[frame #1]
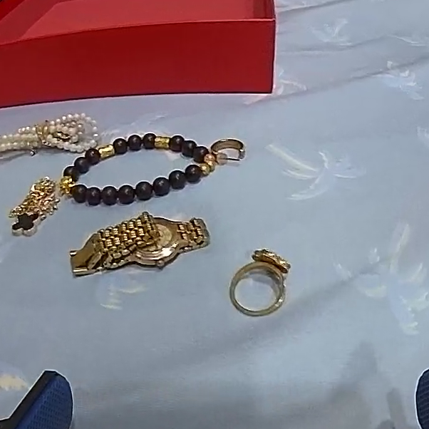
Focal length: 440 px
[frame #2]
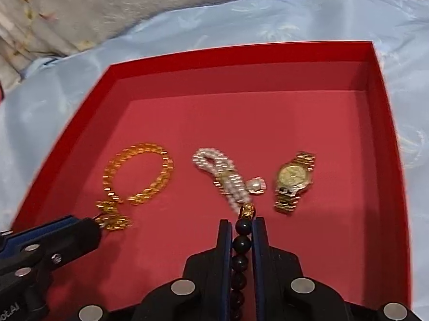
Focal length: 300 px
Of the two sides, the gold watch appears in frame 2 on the right.
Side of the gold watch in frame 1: left.
